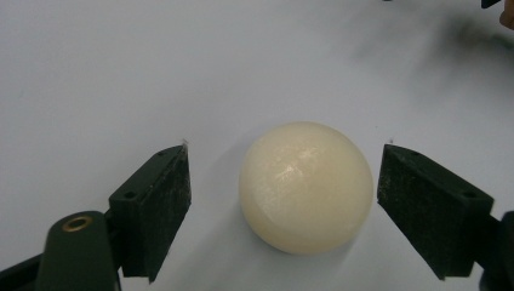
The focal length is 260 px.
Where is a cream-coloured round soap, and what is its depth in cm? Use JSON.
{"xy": [307, 184], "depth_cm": 12.2}
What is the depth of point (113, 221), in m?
0.067
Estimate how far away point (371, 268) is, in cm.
13.6
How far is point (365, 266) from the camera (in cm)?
13.7
